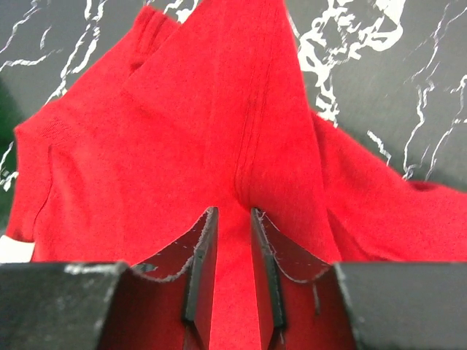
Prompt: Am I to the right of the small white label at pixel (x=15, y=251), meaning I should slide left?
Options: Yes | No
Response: Yes

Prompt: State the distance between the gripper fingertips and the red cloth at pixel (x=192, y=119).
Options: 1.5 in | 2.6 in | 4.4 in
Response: 2.6 in

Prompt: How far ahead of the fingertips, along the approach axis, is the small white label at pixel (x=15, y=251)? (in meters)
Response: 0.007 m.

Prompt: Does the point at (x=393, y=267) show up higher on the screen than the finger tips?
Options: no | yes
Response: no

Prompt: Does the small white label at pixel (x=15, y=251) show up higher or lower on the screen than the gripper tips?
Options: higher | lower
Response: lower

